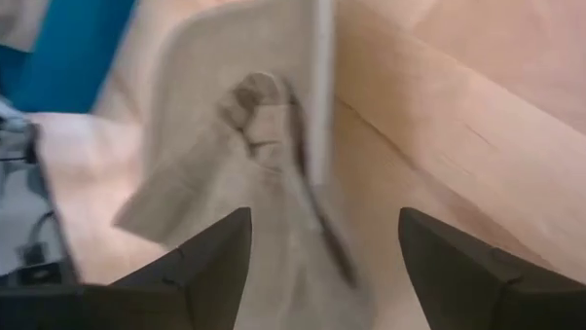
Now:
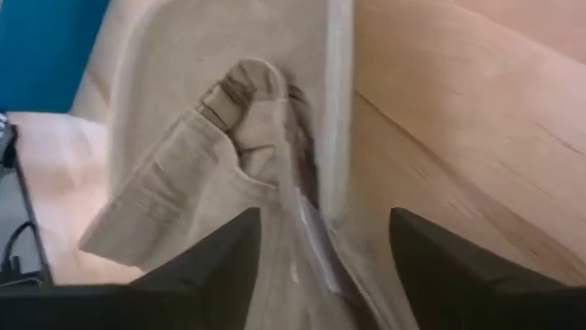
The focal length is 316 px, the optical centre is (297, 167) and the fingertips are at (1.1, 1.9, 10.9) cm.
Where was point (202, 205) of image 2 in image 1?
[216, 189]
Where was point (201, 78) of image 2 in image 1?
[216, 87]
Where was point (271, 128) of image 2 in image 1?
[275, 127]
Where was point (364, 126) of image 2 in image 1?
[346, 127]
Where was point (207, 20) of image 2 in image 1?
[223, 40]
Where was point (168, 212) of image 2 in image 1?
[187, 196]
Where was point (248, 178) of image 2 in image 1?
[256, 166]
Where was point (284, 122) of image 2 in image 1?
[286, 123]
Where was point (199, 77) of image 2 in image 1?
[214, 86]
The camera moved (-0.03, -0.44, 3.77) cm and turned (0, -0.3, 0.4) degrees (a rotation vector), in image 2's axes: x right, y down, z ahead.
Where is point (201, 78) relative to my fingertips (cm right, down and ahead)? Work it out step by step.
In image 1: (216, 87)
Lens distortion: small
With the camera's turn undone = (216, 87) rotated by (0, 0.3, -0.4) degrees = (217, 88)
Parallax in x = 217 - 201 = 16 px
Pixels from centre = 217 - 297 = -80 px
Depth = (focal length * move right - pixels from centre * move ahead) / parallax = (316 * (-0.03) - (-80) * 3.77) / 16 = (-9.48 - (-301.6)) / 16 = 292.12 / 16 = 18.3 cm
Right of the camera = (x - centre x) * depth / focal length = (201 - 297) * 18.3 / 316 = -5.6 cm
Down from the camera = (y - centre y) * depth / focal length = (78 - 167) * 18.3 / 316 = -5.2 cm
Offset = (right, down, depth) - fingertips = (-5.6, -5.2, 18.3) - (1.1, 1.9, 10.9) = (-6.7, -7.1, 7.4) cm
Between the fingers? no
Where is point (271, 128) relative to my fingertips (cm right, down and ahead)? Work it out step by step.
In image 1: (275, 127)
Lens distortion: small
With the camera's turn undone = (275, 127) rotated by (0, 0.3, -0.4) degrees = (276, 127)
Parallax in x = 276 - 271 = 5 px, too small to triangulate
Estimated depth ≈ 14.4 cm
Right of the camera = (x - centre x) * depth / focal length = (271 - 297) * 14.4 / 316 = -1.2 cm
Down from the camera = (y - centre y) * depth / focal length = (128 - 167) * 14.4 / 316 = -1.8 cm
Offset = (right, down, depth) - fingertips = (-1.2, -1.8, 14.4) - (1.1, 1.9, 10.9) = (-2.3, -3.7, 3.5) cm
Between the fingers? no
